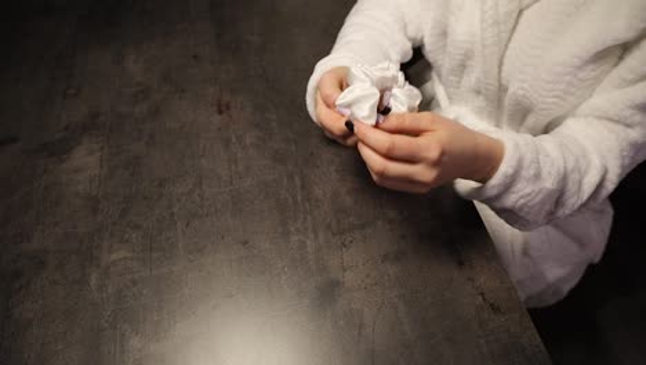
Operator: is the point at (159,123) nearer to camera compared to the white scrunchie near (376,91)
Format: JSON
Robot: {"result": false}
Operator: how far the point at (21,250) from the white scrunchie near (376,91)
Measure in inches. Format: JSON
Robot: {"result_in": 18.4}
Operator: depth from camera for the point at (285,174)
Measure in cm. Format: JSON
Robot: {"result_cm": 60.1}
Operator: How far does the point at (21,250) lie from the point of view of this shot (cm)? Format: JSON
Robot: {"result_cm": 55.5}
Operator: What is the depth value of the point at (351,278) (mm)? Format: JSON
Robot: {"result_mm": 514}
